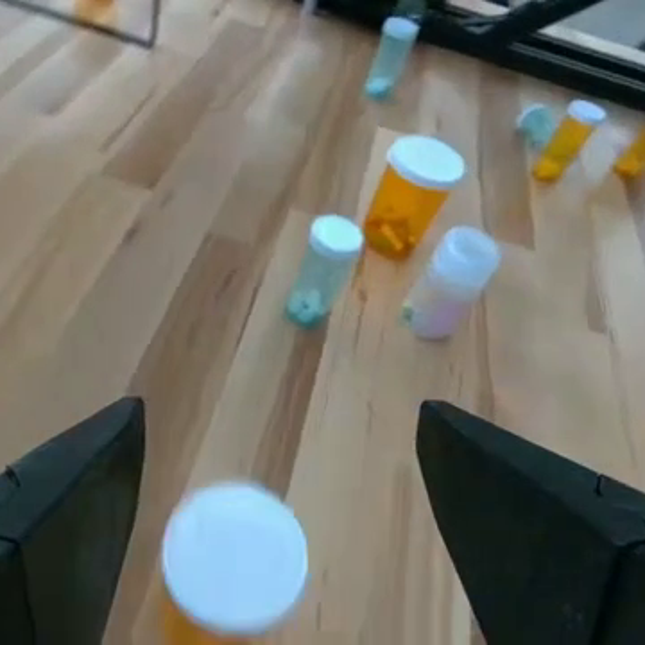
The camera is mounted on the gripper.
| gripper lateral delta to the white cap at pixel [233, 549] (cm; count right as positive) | -1.2 |
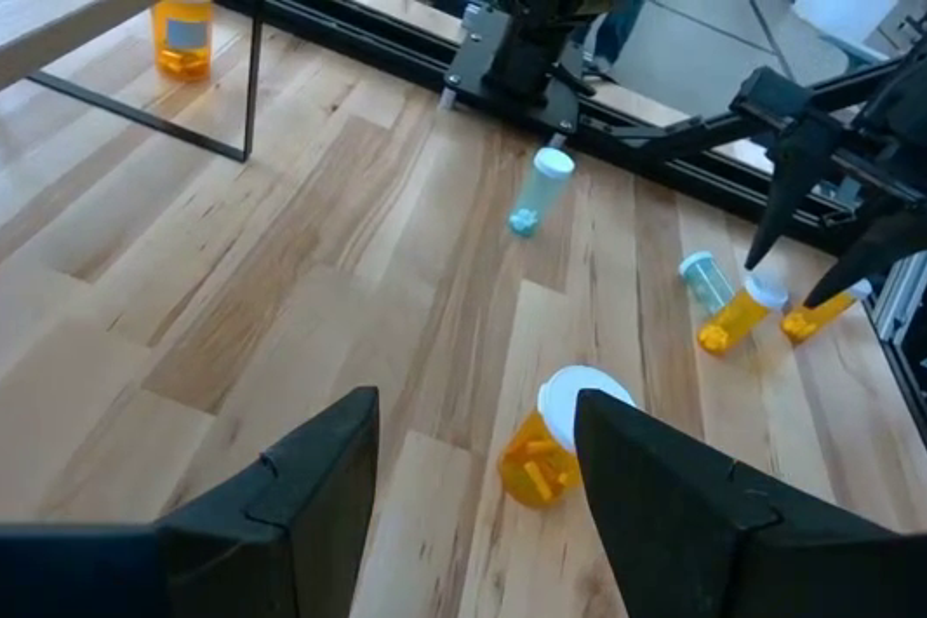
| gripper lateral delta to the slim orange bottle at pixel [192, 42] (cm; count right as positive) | -18.9 |
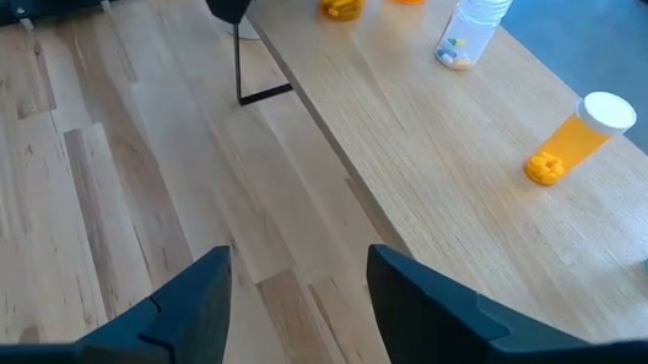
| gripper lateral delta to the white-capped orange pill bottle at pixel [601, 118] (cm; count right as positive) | 16.9 |
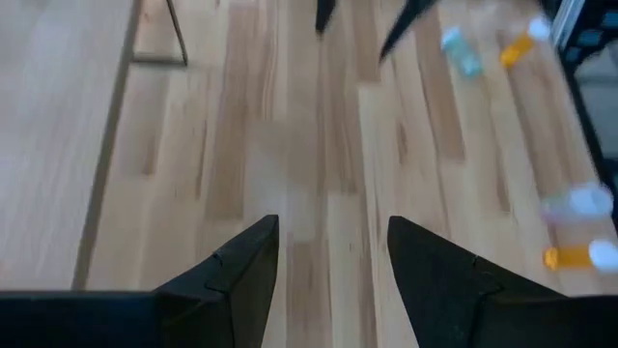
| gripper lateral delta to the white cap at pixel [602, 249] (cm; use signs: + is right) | 27.1 |
